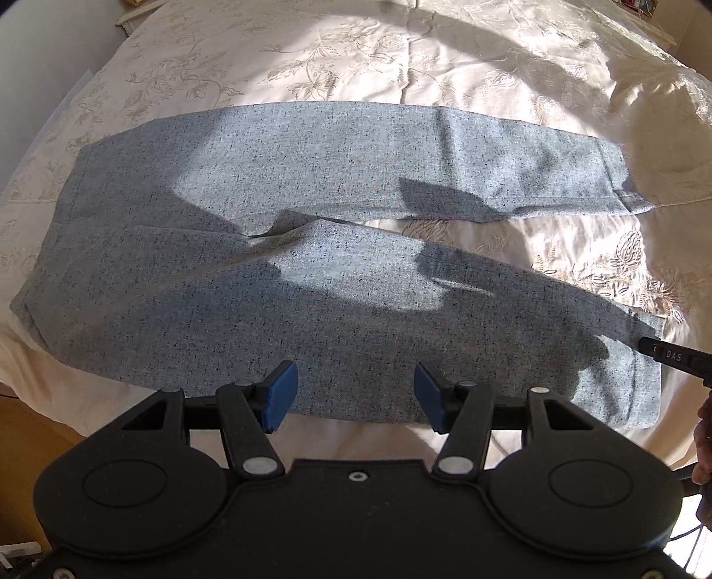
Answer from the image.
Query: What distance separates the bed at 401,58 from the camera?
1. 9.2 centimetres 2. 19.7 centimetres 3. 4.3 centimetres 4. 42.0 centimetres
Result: 4. 42.0 centimetres
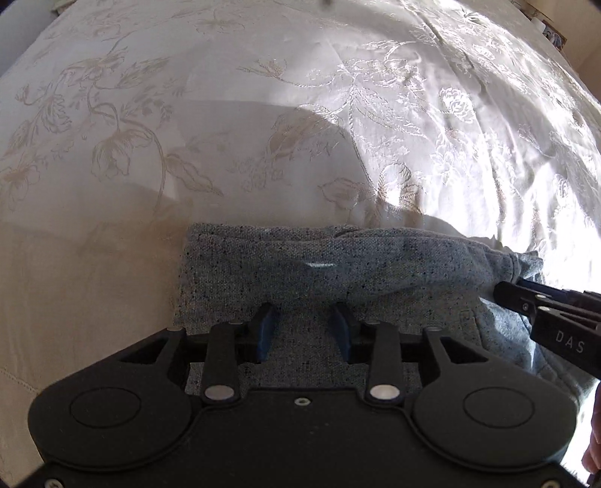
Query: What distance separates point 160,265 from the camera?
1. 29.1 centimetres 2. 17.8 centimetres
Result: 2. 17.8 centimetres
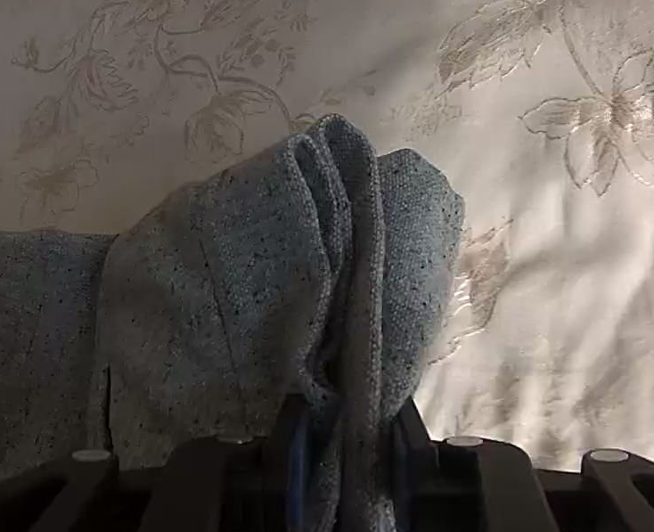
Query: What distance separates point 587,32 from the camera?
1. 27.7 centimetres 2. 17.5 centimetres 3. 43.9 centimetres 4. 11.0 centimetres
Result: 1. 27.7 centimetres
